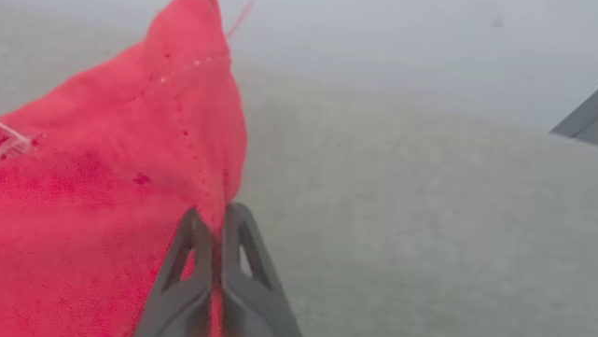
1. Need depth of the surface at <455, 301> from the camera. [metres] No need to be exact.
0.24 metres
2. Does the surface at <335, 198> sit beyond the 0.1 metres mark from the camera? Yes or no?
Yes
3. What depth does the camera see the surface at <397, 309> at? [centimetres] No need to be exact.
23 centimetres
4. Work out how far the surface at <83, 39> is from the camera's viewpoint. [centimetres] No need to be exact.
27 centimetres
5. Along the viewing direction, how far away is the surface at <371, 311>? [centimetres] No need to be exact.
22 centimetres
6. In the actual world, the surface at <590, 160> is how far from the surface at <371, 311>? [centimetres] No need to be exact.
16 centimetres
